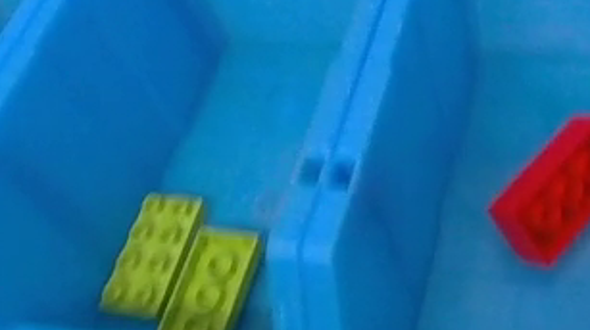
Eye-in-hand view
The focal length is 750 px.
(1) What is the length of the lime green lego at <148, 261> at its widest or tallest, whichever is longer?
Solution: 0.065 metres
(2) How far is the lime green lego at <148, 261> from me, looking through this camera?
Solution: 0.358 metres
